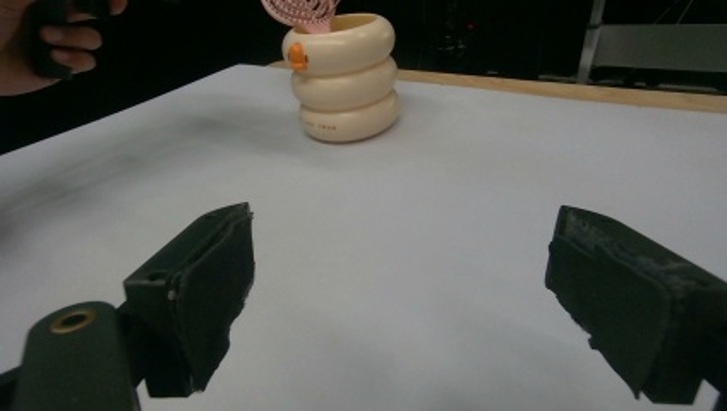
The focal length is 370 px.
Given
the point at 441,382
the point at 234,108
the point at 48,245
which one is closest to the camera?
the point at 441,382

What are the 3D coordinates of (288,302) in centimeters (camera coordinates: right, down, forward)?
(-4.2, 5.5, 21.0)

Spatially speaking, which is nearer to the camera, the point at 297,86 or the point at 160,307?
the point at 160,307

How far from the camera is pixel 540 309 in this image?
18.5 centimetres

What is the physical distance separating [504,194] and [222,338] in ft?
0.760

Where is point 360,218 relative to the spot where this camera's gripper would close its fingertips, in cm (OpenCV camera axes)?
(-1.0, 0.3, 15.0)

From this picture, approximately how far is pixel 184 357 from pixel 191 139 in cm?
40.3

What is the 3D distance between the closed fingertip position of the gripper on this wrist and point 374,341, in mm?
93

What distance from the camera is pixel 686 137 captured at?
290 mm

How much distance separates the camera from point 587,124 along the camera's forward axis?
330 millimetres

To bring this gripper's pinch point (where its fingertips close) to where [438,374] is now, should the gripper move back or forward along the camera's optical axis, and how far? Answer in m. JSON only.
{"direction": "forward", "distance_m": 0.053}

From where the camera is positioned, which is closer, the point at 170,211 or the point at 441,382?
the point at 441,382

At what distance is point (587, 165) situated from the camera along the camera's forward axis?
0.915 ft

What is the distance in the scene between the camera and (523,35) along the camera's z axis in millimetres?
1595

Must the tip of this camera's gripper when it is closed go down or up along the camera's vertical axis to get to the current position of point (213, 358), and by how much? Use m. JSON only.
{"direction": "down", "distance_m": 0.023}

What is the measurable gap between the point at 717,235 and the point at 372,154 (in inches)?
9.32

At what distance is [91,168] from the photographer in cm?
39.2

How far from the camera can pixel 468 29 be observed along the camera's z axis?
6.176 ft

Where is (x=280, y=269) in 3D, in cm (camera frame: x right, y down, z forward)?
(-5.1, 4.0, 23.2)

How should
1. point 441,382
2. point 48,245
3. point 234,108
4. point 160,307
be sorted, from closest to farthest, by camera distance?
point 160,307 → point 441,382 → point 48,245 → point 234,108

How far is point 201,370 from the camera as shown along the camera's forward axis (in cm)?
6.7

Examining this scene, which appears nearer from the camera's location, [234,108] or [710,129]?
[710,129]

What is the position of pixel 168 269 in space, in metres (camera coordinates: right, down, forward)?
(-0.033, 0.011, 0.063)

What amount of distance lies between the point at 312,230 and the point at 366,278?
0.061 metres

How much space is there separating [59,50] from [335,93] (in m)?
0.233

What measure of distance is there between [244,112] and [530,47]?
1.501m

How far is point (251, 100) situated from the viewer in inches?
19.66
